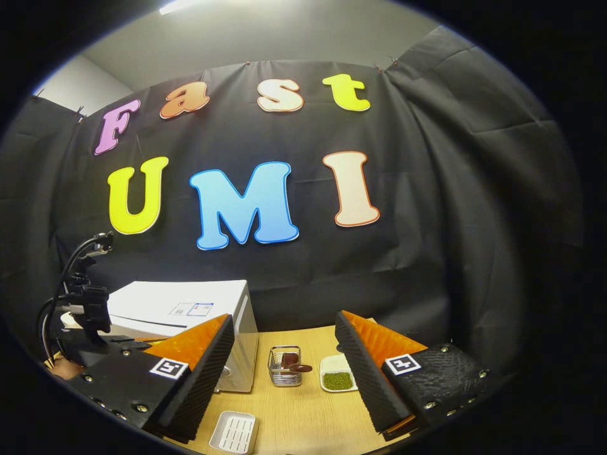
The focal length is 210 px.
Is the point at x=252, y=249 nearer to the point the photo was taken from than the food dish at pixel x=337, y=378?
nope

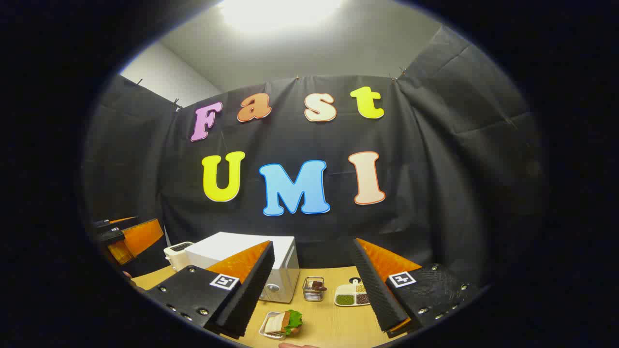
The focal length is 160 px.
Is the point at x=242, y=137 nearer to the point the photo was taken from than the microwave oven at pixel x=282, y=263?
nope

